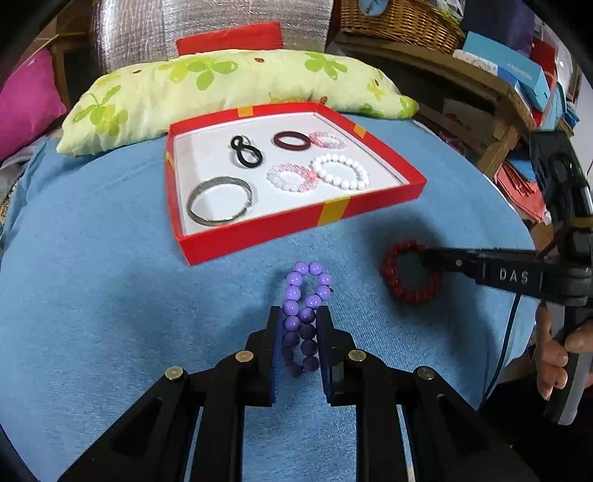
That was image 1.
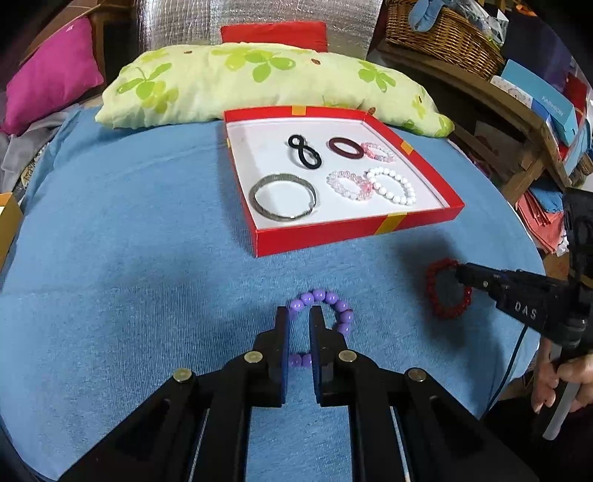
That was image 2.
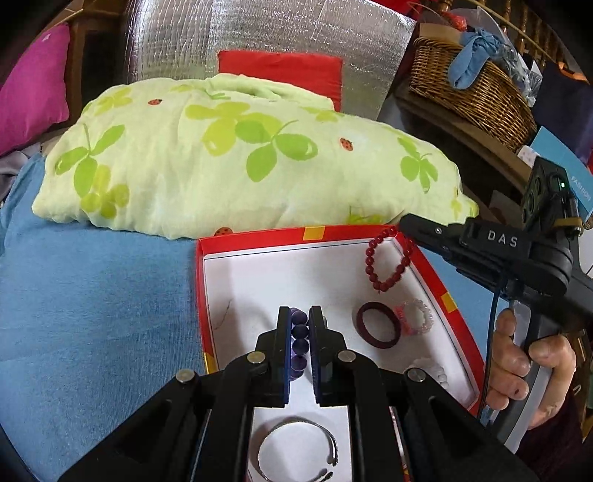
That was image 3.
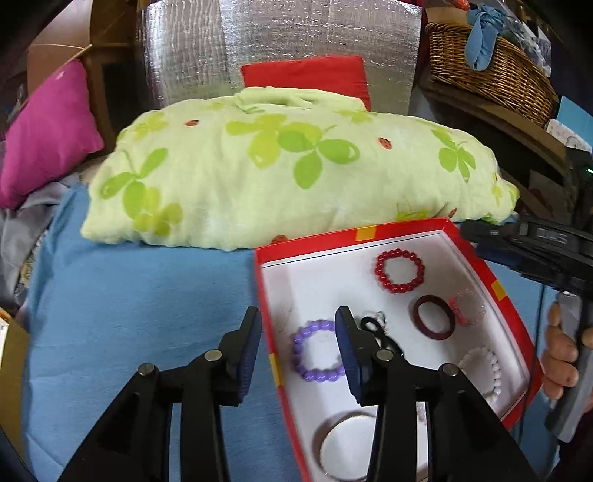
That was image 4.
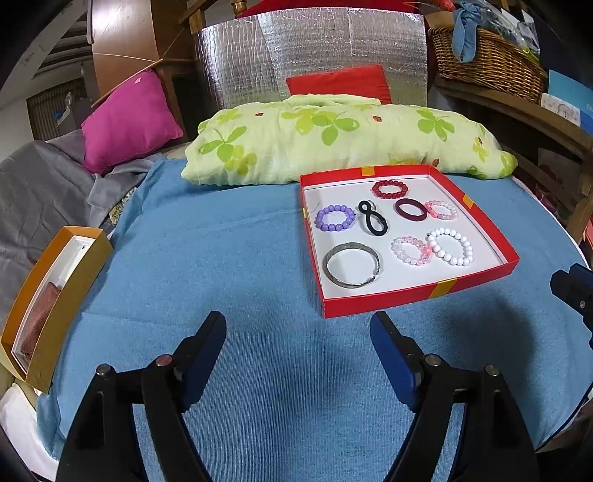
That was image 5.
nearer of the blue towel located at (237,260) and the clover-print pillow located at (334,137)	blue towel
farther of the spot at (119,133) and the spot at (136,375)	spot at (119,133)
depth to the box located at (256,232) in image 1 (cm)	16.9
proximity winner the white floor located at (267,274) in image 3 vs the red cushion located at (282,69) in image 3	white floor
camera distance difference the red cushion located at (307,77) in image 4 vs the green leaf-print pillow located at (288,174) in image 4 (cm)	33.1
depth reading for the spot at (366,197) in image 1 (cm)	19.7
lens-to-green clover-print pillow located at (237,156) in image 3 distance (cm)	20.9
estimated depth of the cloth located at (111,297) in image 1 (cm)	13.9
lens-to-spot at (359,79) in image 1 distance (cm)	36.9
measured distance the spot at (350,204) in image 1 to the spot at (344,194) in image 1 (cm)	4.1
